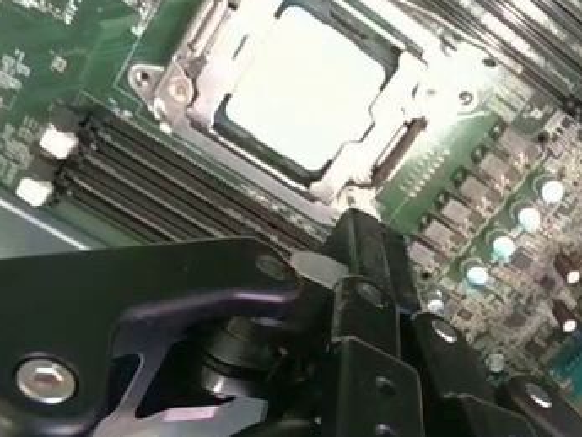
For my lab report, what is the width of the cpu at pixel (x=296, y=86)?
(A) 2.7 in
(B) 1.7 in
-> (B) 1.7 in
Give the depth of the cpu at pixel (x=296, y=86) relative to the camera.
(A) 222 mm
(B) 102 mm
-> (A) 222 mm
